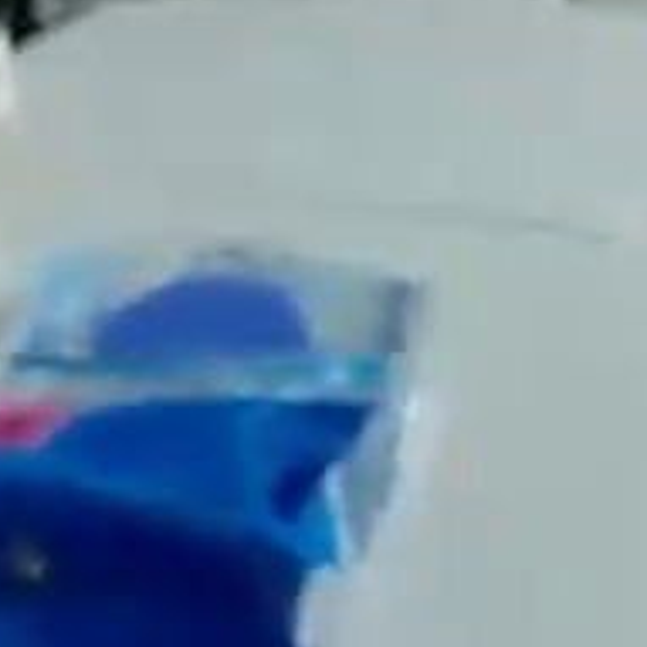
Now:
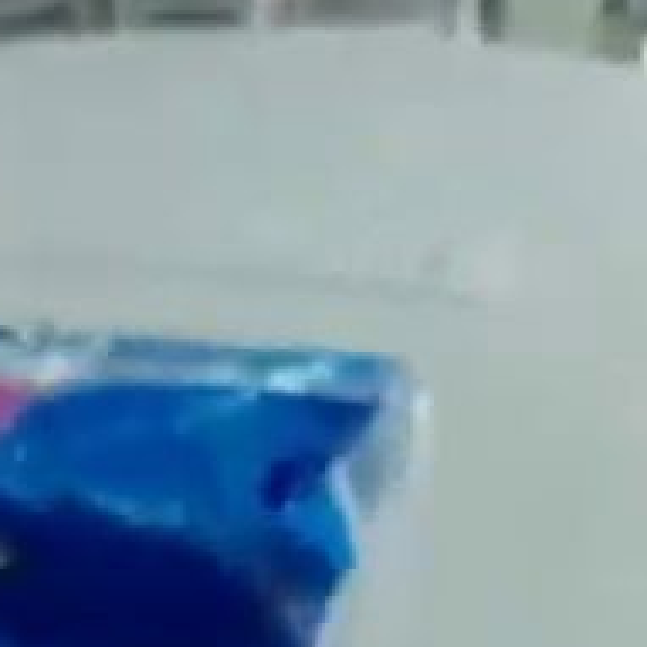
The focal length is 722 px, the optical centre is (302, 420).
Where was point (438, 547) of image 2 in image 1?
[602, 437]
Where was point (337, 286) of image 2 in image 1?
[484, 221]
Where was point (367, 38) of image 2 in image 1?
[467, 1]
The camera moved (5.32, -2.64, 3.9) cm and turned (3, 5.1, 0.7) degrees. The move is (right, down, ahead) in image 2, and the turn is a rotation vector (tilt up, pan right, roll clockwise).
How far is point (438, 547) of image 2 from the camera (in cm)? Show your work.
In image 1: (602, 437)
Lens distortion: too large to triangulate
Depth by eye ≈ 27.0 cm
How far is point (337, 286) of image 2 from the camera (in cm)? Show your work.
In image 1: (484, 221)
Lens distortion: too large to triangulate
Depth by eye ≈ 39.9 cm
